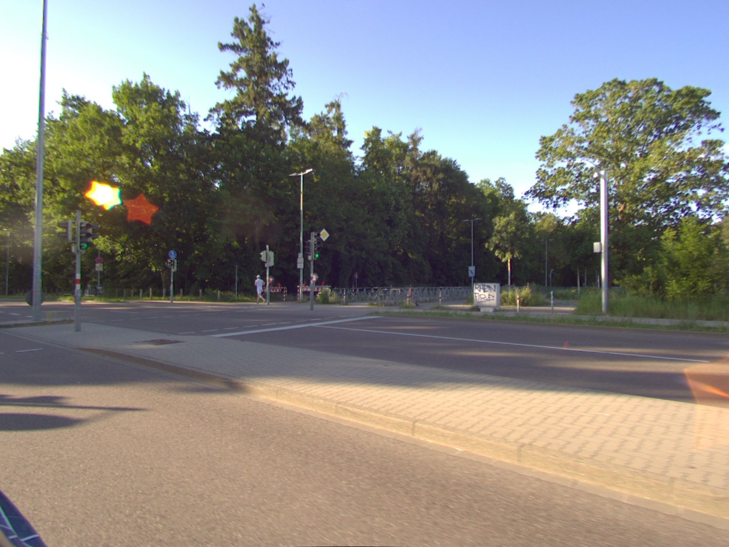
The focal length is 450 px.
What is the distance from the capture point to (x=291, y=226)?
37516 millimetres

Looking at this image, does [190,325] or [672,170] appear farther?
[672,170]

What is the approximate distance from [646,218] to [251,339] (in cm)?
5409

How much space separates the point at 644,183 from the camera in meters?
46.8

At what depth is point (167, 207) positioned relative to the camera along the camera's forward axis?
3872 centimetres

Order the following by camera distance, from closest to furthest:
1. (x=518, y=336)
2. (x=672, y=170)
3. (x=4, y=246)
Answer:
(x=518, y=336), (x=672, y=170), (x=4, y=246)

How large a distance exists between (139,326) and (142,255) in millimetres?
24074

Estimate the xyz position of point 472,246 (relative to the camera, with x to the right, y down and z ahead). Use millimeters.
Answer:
(17152, -4112, 73042)

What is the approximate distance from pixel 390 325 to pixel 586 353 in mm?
6656

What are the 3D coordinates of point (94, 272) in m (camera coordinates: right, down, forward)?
(-28.33, -0.11, 46.99)

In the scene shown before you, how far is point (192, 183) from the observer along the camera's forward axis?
1498 inches

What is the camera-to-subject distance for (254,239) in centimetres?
4219

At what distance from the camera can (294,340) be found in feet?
36.6

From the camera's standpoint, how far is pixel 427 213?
216ft

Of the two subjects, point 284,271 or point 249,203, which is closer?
point 249,203

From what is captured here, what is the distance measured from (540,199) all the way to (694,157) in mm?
16561

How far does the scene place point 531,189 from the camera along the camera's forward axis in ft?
207

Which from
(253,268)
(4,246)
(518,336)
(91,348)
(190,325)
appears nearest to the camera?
(91,348)

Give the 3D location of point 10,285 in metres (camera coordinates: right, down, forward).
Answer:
(-48.88, 1.59, 61.57)

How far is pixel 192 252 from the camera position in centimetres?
3754

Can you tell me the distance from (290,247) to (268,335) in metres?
29.4

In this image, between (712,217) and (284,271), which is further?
(712,217)

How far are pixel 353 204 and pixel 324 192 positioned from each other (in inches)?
477
